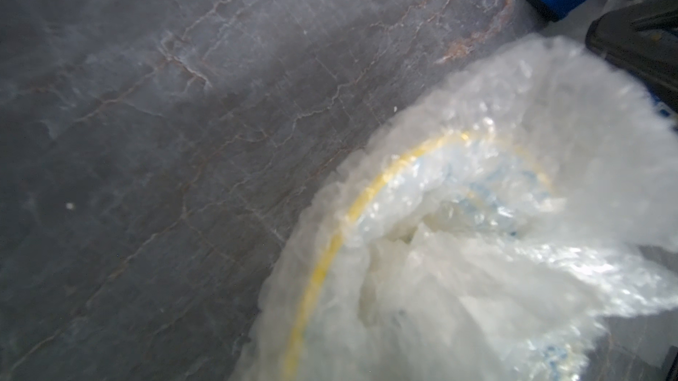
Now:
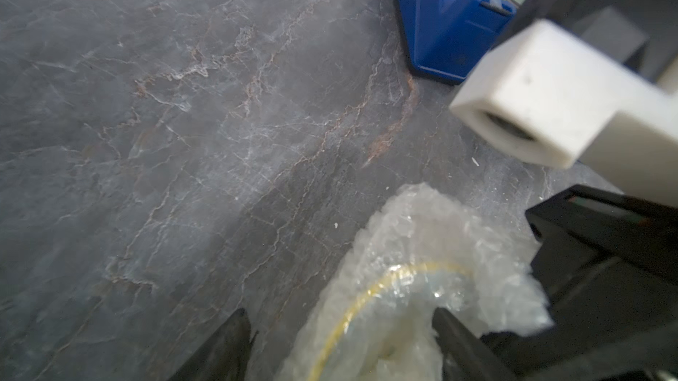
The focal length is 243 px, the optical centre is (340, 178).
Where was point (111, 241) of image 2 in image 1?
[170, 15]
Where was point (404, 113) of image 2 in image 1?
[492, 25]
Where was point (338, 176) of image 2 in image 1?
[409, 60]
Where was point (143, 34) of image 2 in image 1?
out of view
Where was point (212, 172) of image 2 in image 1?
out of view
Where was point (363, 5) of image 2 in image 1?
out of view
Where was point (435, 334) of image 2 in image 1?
moved
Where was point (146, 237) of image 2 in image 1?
[207, 28]
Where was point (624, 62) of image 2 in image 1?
out of view
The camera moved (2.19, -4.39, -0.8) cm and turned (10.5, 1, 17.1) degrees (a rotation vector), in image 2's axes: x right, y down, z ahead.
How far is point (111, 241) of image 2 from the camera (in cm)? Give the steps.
In image 1: (170, 15)
Lens distortion: small, but non-square pixels can throw off triangulation
Estimated depth ≈ 10.4 cm
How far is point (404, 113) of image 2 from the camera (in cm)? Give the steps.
In image 1: (492, 25)
Lens distortion: small, but non-square pixels can throw off triangulation
Estimated depth ≈ 19.7 cm
